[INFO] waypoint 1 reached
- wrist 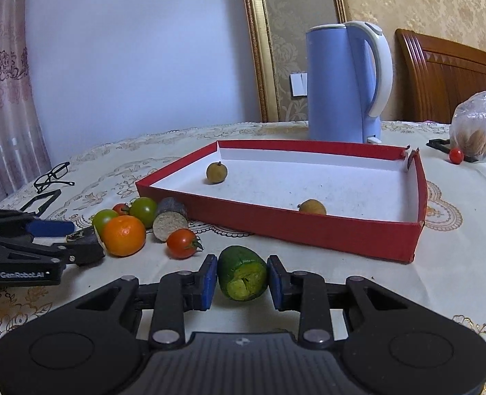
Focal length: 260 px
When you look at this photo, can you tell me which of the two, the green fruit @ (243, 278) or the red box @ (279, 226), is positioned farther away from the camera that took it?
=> the red box
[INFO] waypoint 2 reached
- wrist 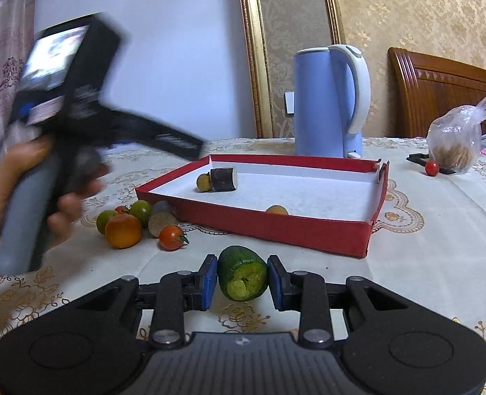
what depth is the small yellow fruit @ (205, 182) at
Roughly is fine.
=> Close to 39cm.
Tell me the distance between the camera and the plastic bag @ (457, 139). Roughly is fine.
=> About 32cm from the camera.
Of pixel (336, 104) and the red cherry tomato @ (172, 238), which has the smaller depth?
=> the red cherry tomato @ (172, 238)
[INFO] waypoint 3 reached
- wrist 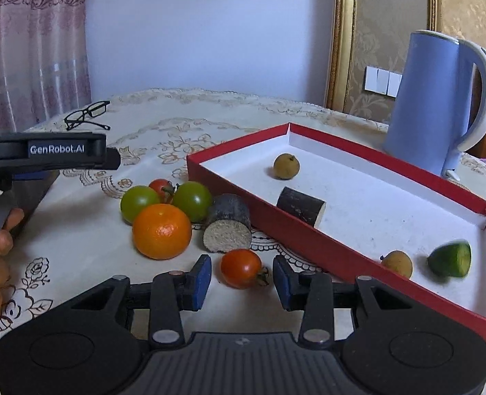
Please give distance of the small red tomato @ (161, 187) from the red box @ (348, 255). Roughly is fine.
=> approx 17cm
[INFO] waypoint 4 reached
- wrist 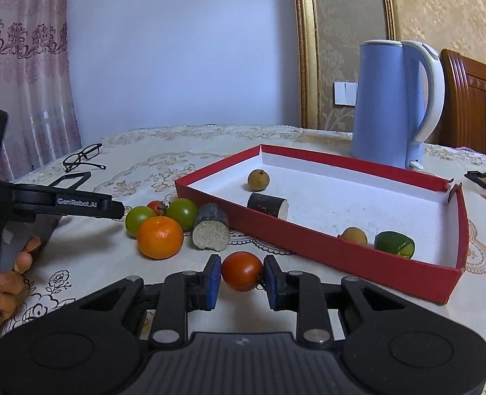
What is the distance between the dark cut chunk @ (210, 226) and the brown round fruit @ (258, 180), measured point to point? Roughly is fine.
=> 12cm or so.
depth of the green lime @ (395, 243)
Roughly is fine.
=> I'd estimate 18cm.
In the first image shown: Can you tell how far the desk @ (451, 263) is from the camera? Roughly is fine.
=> The camera is 15cm from the desk @ (451, 263).
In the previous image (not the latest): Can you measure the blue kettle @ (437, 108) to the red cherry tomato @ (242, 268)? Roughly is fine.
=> Around 37cm.
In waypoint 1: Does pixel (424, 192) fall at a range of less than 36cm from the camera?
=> Yes
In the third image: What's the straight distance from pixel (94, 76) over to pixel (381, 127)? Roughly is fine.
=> 137cm or so.
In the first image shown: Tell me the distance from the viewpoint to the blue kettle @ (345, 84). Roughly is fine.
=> I'd say 39cm.
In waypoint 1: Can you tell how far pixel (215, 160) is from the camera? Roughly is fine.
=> 44cm.
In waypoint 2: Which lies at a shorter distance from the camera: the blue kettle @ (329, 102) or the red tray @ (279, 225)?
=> It looks like the red tray is nearer.
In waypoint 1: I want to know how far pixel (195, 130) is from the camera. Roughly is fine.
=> 78cm, roughly.
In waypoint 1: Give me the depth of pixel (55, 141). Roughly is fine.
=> Its depth is about 114cm.
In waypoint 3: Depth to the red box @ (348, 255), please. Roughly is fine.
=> Close to 15cm.
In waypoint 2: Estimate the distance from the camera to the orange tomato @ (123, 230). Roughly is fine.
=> Depth: 26cm.
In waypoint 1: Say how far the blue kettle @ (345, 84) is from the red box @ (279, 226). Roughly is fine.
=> About 32cm.
